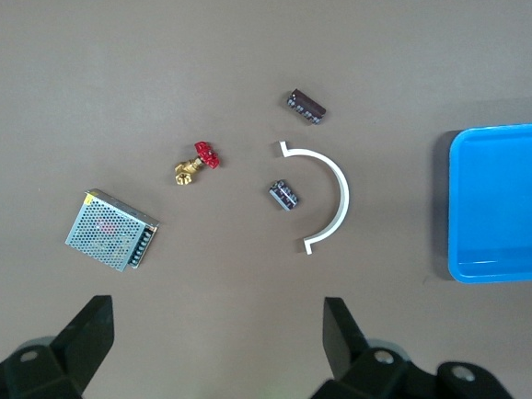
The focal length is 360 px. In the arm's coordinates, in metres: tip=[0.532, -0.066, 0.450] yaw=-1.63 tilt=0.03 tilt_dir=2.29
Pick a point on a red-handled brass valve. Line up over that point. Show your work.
Red-handled brass valve: at (207, 157)
Where the gripper would land: (241, 188)
Gap right in the image ≈ -0.050 m
Gap up in the image ≈ 0.056 m
Image right, in the arm's axes = (cos(yaw), sin(yaw)) = (cos(-1.63), sin(-1.63)) = (-0.059, -0.998)
Image up, in the arm's axes = (-sin(yaw), cos(yaw)) = (0.998, -0.059)
Move = gap right * image right + gap up * image up = -0.050 * (-0.059, -0.998) + 0.056 * (0.998, -0.059) = (0.059, 0.047) m
Goal = tip + move = (0.532, -0.066) + (0.059, 0.047) = (0.591, -0.019) m
Distance to move = sqrt(0.059^2 + 0.047^2) = 0.075 m
Lined up before moving (within 0.02 m)? 0.075 >= 0.02, so no
